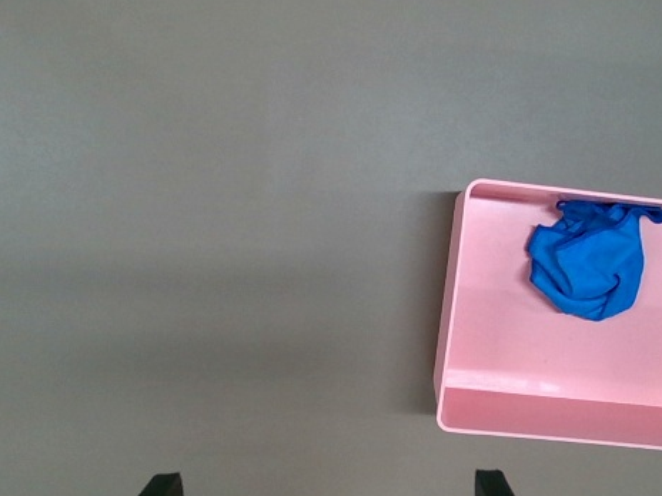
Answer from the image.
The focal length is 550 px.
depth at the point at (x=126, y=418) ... 639 millimeters
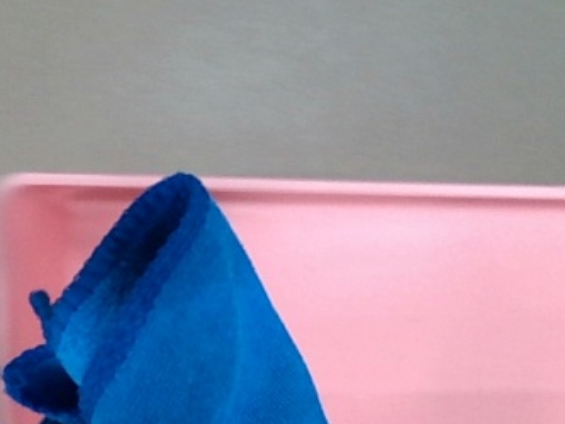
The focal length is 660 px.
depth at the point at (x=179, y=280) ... 140 millimeters
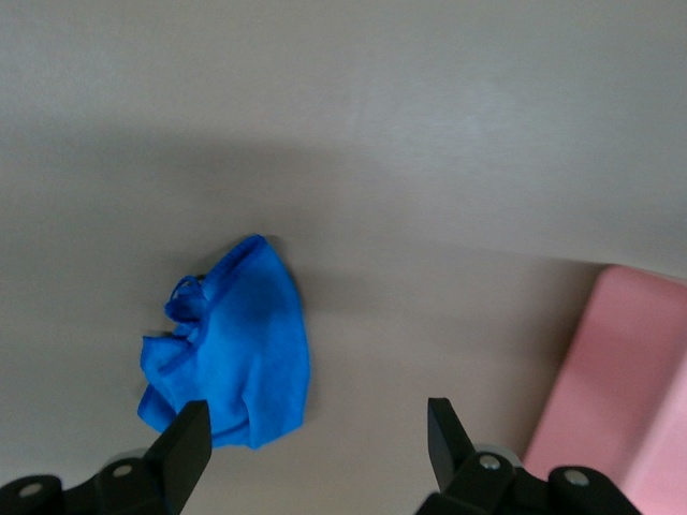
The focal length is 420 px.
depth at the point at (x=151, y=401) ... 307 millimeters
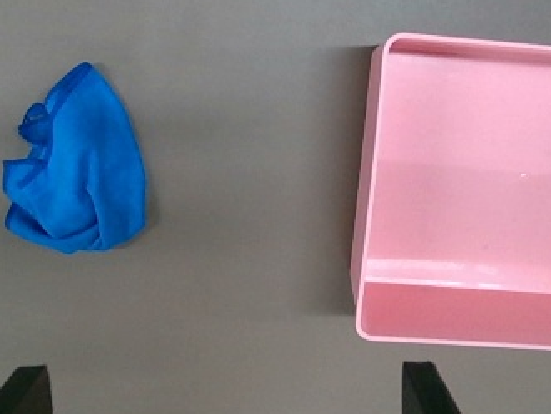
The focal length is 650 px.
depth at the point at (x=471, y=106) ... 577 millimeters
